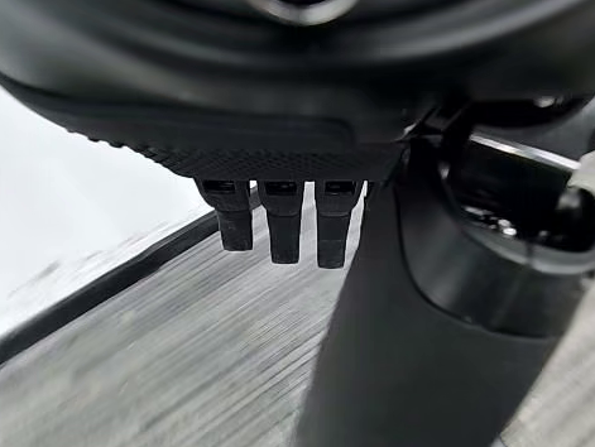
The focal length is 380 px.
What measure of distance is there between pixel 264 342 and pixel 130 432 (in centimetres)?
21.1

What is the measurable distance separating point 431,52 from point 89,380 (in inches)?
24.46

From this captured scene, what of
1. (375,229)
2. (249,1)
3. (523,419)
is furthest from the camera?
(523,419)

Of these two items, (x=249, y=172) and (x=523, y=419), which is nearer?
(x=249, y=172)

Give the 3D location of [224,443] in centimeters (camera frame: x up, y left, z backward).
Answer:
(-30.0, 10.0, -51.1)

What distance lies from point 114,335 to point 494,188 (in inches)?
23.40

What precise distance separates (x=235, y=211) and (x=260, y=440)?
0.485 m

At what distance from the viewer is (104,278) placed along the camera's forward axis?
1.851 feet

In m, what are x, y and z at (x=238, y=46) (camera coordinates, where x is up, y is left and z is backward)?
(0.022, 0.007, -0.049)

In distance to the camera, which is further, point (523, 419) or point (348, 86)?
point (523, 419)

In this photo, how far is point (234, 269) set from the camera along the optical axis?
1.898ft

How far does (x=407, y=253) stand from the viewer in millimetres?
63

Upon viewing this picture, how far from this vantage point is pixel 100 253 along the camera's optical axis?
531mm

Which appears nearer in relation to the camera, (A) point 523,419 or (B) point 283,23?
(B) point 283,23

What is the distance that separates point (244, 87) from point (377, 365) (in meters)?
0.052

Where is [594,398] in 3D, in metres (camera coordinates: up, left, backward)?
(-0.257, -0.437, -0.529)

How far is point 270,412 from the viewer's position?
0.522 metres

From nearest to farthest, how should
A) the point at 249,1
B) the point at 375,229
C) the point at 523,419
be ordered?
the point at 249,1 < the point at 375,229 < the point at 523,419

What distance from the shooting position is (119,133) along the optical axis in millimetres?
62

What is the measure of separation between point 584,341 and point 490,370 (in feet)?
2.147

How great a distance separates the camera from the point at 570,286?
0.174 feet

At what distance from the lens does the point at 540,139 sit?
5.7 cm

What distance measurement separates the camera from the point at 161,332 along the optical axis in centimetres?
55.2
